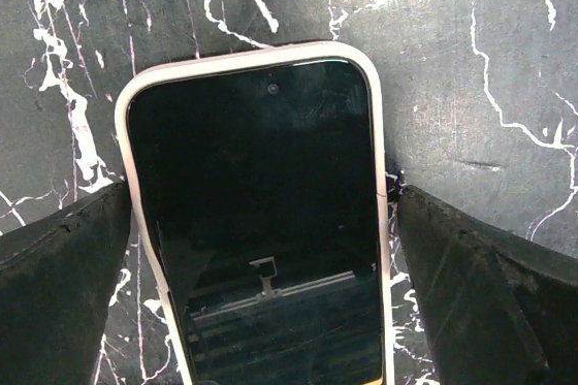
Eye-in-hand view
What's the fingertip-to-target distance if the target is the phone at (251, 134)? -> 2.7 centimetres
